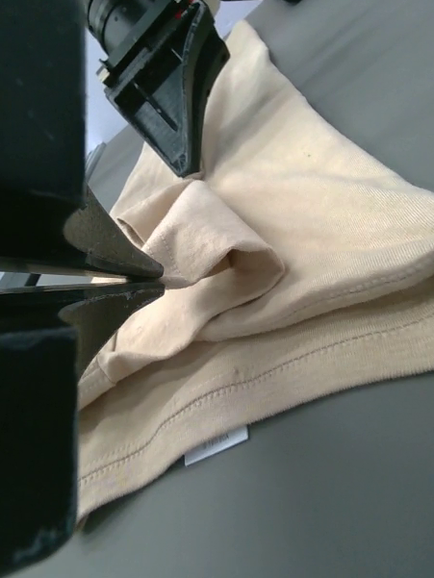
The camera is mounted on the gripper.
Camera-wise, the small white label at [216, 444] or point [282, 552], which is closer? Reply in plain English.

Going with point [282, 552].

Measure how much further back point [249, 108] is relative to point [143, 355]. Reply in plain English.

It's 7 inches deeper.

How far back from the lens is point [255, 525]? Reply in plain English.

The camera is 5 inches from point [255, 525].

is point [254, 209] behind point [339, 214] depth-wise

yes

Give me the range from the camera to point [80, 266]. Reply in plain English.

3 inches or so.

